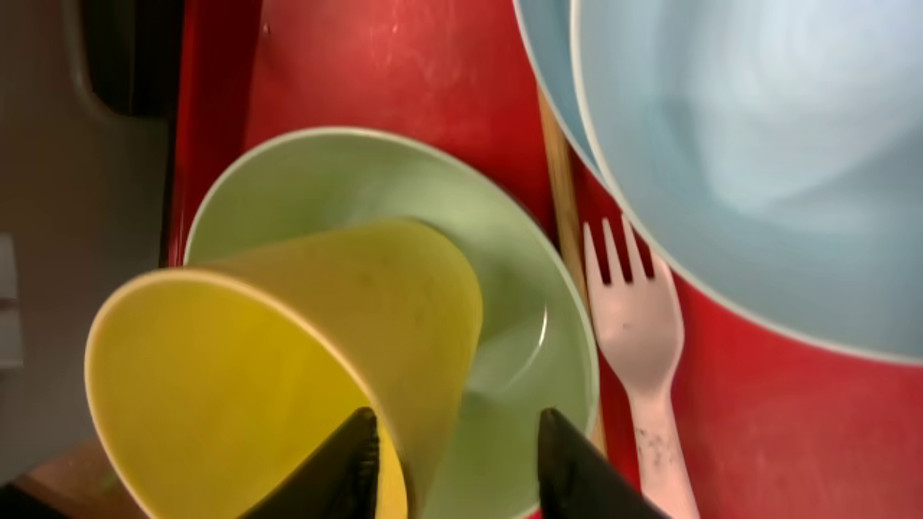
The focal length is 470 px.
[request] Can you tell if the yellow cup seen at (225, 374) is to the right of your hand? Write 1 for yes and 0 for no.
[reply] 0
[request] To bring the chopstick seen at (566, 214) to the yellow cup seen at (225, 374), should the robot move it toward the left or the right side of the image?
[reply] left
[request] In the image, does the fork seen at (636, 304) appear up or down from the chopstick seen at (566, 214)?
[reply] down
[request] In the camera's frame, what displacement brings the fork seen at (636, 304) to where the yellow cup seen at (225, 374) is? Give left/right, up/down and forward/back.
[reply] 10.9 centimetres left; 1.4 centimetres down; 2.6 centimetres back
